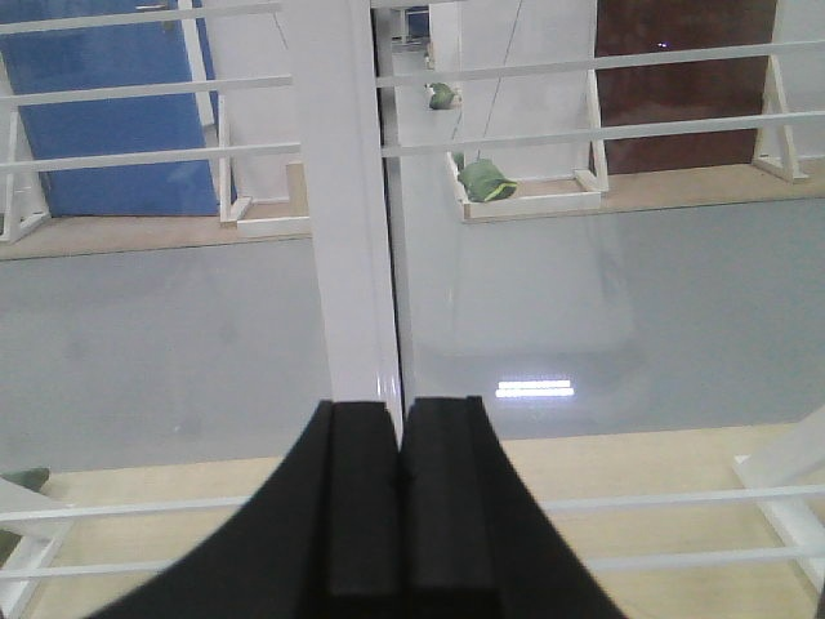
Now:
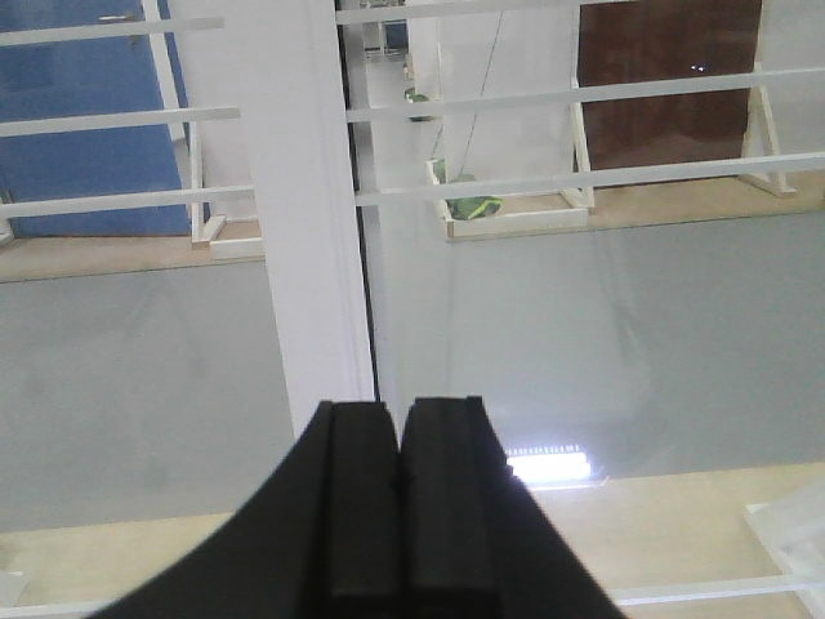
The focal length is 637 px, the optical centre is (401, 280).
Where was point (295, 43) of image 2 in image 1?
[331, 25]
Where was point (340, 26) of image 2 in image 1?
[368, 11]
